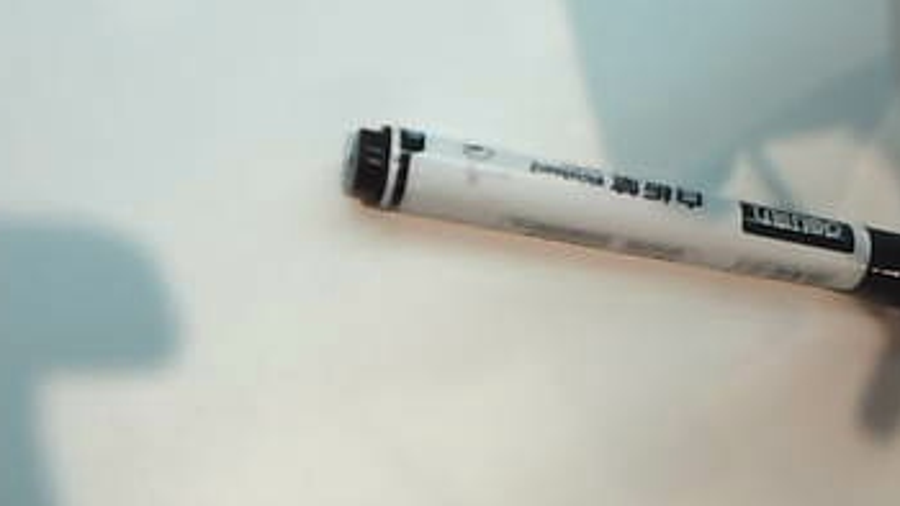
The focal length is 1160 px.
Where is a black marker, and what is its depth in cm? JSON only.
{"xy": [435, 175], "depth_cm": 22.6}
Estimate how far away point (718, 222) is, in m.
0.247
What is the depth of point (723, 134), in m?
0.262
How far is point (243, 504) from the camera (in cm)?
22.4
